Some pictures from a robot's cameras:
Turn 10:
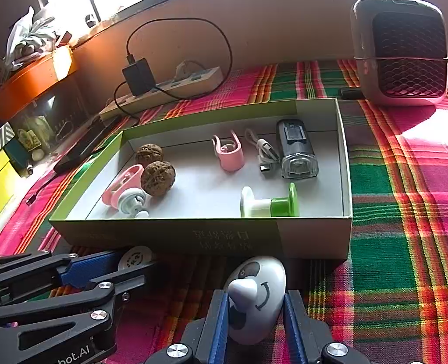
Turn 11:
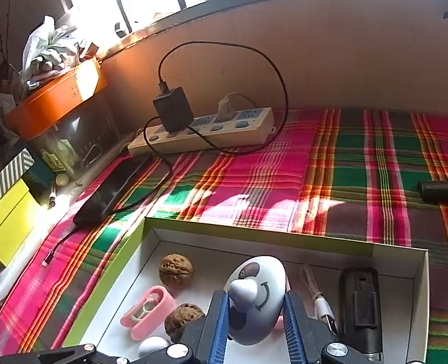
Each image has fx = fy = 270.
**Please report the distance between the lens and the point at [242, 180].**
12.4 in.

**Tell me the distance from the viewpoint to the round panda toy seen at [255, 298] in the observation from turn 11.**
4.3 in.

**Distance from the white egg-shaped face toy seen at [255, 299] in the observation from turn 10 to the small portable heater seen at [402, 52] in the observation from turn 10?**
10.9 in.

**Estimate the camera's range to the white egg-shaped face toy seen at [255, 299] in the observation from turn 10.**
4.3 in.

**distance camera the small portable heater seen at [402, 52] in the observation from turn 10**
8.4 in.

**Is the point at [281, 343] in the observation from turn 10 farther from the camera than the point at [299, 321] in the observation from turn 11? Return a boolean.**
True

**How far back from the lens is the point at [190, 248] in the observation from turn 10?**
6.6 in.

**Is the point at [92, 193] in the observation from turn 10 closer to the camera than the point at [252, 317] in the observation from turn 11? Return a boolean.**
False

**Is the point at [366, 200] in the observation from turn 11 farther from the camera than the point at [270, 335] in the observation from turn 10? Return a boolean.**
True

